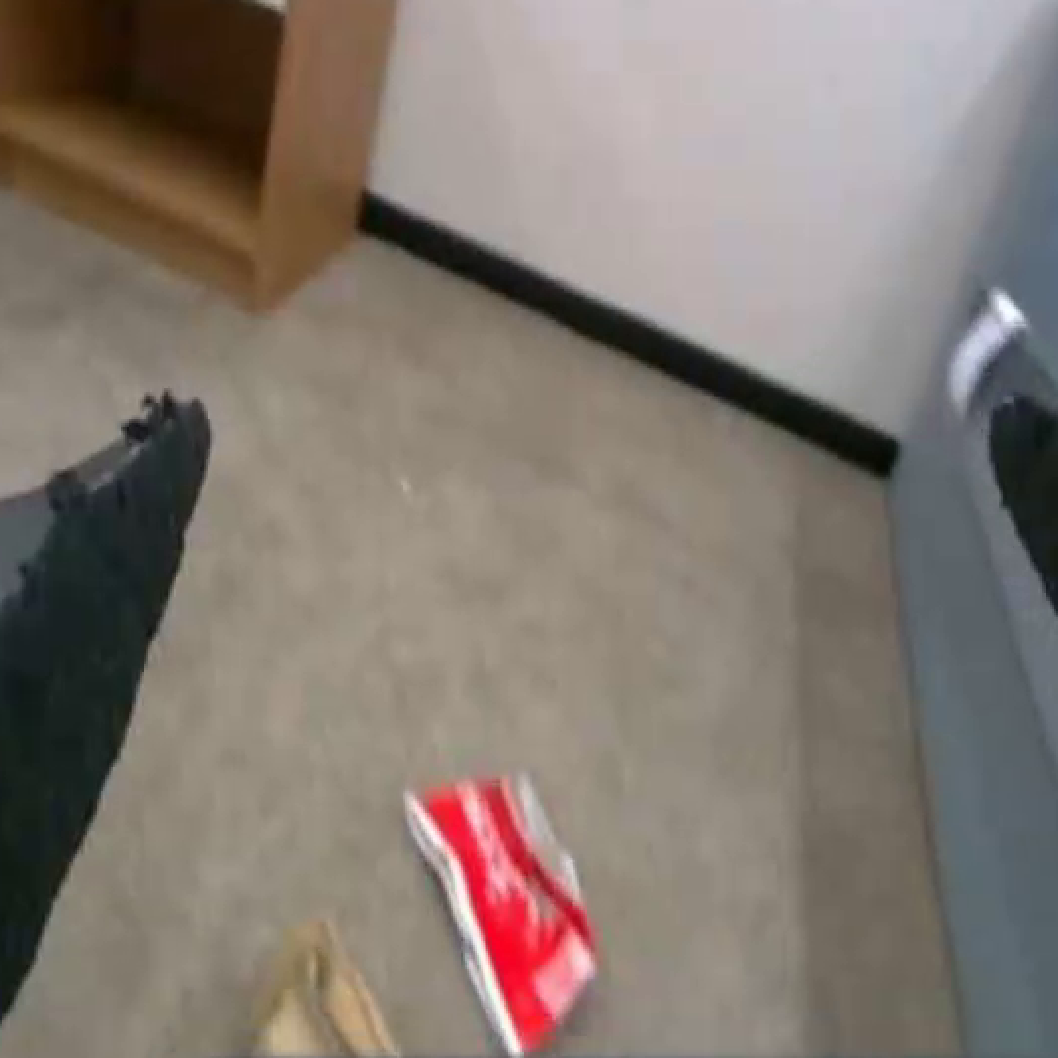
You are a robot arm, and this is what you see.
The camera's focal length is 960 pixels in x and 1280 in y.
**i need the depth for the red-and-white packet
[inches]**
about 25.4 in

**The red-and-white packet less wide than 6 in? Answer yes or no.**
yes

